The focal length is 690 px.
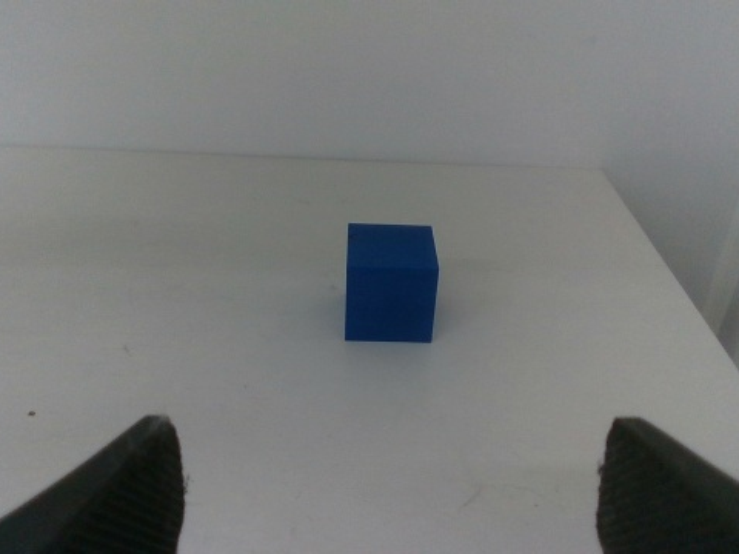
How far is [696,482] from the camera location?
0.304 ft

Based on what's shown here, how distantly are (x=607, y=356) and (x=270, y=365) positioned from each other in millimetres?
190

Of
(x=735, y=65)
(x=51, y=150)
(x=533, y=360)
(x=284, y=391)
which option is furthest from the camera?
(x=51, y=150)

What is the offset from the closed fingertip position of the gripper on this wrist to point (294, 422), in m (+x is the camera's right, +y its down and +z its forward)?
(-0.041, 0.039, 0.223)

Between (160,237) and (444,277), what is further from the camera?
(160,237)

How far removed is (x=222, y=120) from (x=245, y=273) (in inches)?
8.74

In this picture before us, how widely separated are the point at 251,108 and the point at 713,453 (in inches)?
18.02

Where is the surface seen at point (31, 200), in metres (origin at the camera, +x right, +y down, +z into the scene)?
(-0.267, -0.060, 0.544)

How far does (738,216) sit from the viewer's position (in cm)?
65.9

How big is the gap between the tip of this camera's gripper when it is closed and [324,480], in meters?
0.203

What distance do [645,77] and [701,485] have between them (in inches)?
22.92

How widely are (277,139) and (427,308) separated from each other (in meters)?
0.310

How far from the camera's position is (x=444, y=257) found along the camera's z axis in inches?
19.38

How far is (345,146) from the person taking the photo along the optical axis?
64.1 centimetres

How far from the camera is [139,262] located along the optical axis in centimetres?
46.9

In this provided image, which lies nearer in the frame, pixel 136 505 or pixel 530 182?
pixel 136 505

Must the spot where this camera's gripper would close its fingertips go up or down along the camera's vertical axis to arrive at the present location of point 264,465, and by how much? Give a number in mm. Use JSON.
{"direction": "down", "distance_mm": 54}

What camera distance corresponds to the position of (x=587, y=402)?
0.366m

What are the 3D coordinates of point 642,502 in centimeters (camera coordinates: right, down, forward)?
(4.0, 3.3, 10.4)

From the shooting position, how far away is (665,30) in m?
0.585

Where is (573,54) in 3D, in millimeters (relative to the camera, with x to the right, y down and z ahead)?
(172, -188, 597)

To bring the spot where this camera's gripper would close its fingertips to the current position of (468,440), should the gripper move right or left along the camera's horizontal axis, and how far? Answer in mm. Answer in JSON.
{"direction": "right", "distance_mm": 44}

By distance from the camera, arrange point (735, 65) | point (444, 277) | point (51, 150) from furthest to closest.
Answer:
1. point (51, 150)
2. point (735, 65)
3. point (444, 277)

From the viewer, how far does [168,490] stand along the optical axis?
0.108 metres

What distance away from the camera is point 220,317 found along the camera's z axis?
417mm
